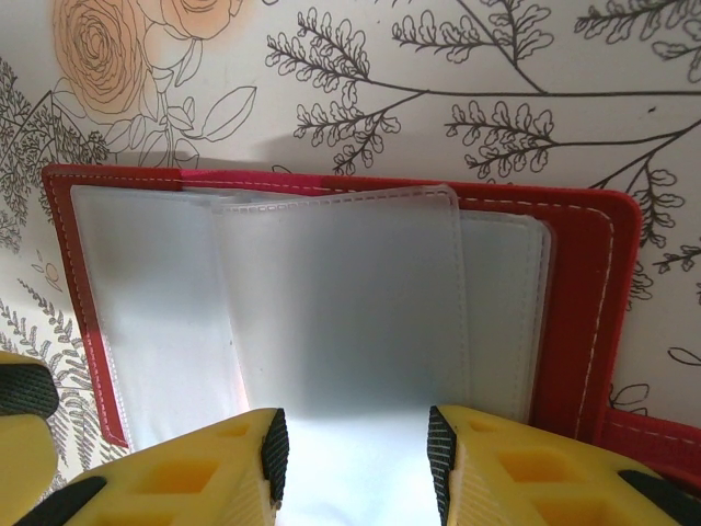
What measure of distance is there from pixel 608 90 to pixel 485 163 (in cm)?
2.2

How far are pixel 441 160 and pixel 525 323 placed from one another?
0.035 meters

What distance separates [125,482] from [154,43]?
100 millimetres

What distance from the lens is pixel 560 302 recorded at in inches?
3.03

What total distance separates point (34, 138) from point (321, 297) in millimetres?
123

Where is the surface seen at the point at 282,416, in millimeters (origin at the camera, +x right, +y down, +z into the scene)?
(-15, 32, 87)

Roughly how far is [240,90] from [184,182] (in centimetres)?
2.8

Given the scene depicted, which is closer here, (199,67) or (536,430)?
(536,430)

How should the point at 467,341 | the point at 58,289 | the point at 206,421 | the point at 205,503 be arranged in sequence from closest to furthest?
the point at 205,503, the point at 467,341, the point at 206,421, the point at 58,289

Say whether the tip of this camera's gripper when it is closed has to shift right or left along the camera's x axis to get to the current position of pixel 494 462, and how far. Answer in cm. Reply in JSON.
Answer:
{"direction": "right", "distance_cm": 2.1}

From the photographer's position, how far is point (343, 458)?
0.352 feet

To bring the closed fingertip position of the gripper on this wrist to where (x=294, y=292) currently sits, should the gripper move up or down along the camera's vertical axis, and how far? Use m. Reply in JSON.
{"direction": "up", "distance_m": 0.029}

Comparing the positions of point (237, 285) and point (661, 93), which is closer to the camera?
point (661, 93)

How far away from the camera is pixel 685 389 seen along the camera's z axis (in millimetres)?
74

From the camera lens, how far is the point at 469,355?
8.6 centimetres

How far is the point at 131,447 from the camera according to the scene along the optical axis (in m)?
0.156

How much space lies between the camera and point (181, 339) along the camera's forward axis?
123 mm

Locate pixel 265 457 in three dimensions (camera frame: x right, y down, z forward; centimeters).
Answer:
(-1.5, 3.4, 7.5)

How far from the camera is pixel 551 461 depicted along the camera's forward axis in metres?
0.069

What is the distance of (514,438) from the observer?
0.073 meters

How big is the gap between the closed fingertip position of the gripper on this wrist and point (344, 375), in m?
0.011

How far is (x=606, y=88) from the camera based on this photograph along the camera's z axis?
0.068m

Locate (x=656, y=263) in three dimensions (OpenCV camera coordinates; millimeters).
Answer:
(51, 0, 71)

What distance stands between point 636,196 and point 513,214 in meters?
0.019

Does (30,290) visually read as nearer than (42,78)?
No

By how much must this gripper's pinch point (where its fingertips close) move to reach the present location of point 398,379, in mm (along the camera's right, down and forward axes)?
(8, -10, 0)

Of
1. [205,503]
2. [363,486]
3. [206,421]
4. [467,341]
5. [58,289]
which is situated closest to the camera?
[205,503]
